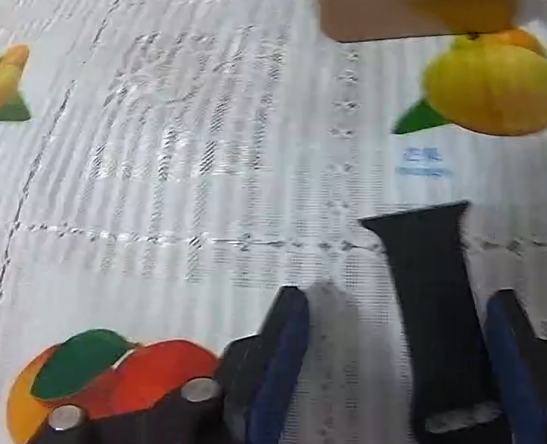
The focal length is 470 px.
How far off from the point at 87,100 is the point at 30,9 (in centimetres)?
11.6

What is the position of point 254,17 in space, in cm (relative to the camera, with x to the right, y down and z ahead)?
(-1.2, -8.7, 18.9)

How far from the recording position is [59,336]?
0.140 meters

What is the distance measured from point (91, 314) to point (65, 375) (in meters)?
0.022

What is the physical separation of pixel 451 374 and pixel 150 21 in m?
0.192

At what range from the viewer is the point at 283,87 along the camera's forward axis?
0.546ft

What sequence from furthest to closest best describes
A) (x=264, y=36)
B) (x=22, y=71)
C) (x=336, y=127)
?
(x=22, y=71), (x=264, y=36), (x=336, y=127)

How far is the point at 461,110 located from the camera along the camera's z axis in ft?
0.485

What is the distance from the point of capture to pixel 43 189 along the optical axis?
0.551 feet

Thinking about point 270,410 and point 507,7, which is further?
point 507,7

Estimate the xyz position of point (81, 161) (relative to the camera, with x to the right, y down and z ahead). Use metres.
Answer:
(-0.076, -0.021, 0.170)

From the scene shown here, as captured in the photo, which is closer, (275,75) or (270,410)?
(270,410)

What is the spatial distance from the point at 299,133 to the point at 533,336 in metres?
0.100

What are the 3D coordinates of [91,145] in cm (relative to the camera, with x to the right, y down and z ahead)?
(-7.3, -2.8, 17.3)

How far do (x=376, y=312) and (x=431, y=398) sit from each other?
28 millimetres

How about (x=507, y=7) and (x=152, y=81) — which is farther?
(x=152, y=81)

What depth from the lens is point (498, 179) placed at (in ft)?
0.436

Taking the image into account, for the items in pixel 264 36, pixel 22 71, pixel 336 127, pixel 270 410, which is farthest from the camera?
pixel 22 71

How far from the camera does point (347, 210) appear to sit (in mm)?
139

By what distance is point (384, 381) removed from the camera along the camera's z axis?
0.116 m

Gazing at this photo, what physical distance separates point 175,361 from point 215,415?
54 mm

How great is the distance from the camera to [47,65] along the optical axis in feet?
0.671

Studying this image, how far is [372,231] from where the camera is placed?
0.441ft
